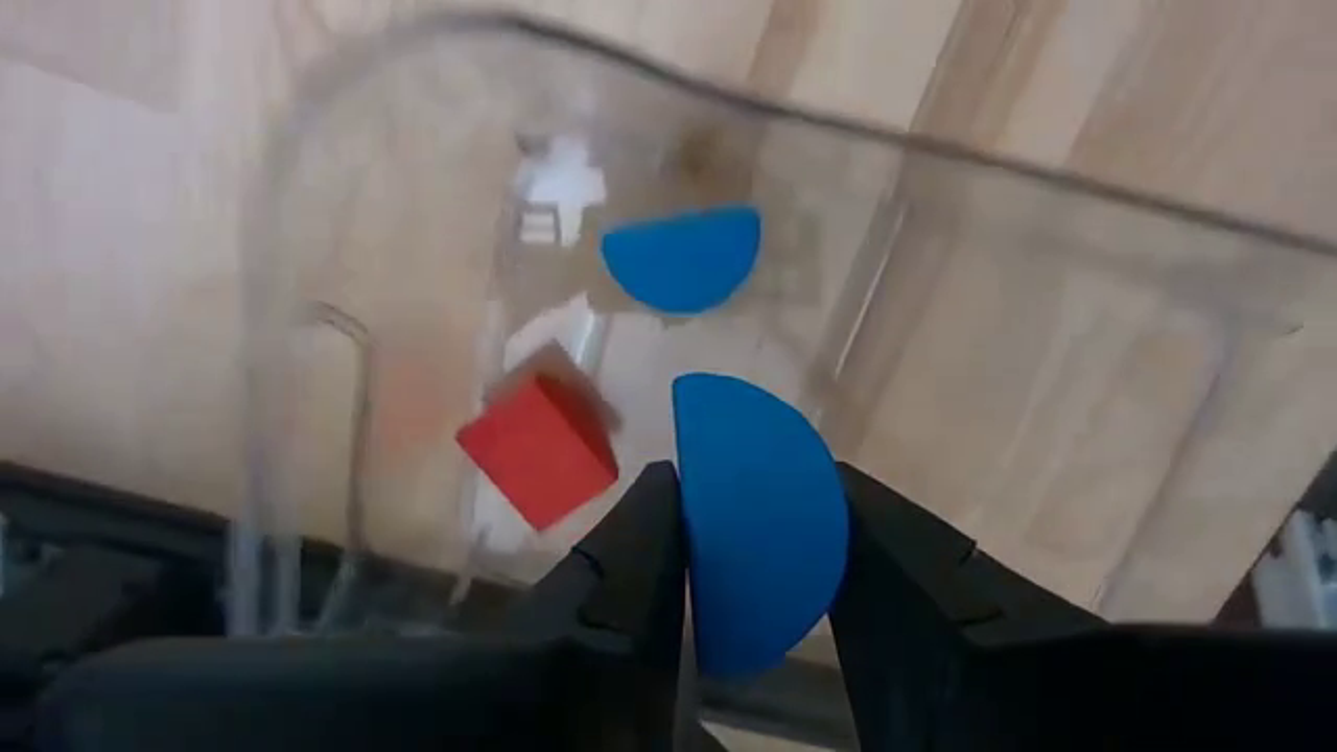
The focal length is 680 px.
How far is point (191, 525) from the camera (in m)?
0.211
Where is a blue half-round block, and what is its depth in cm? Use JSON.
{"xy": [763, 494], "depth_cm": 8.5}
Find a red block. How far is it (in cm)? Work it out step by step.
Pixel: (535, 445)
Edges: (502, 396), (588, 498)
Size in pixels = √((588 − 502)² + (498 − 396)²) = 133 px
Physical size ≈ 3.8 cm
Distance = focal length × physical size / size in pixels = 680 × 3.8 / 133 = 19.4 cm
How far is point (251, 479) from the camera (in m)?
0.212
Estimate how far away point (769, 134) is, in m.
0.187
